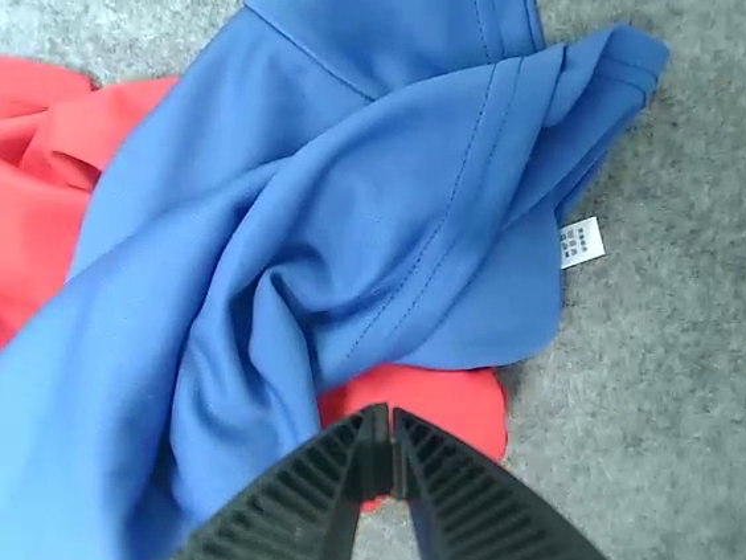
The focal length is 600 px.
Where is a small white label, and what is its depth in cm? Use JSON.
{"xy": [581, 241], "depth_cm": 20.5}
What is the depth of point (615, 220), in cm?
22.2
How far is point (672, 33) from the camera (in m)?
0.207
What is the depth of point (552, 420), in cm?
24.1
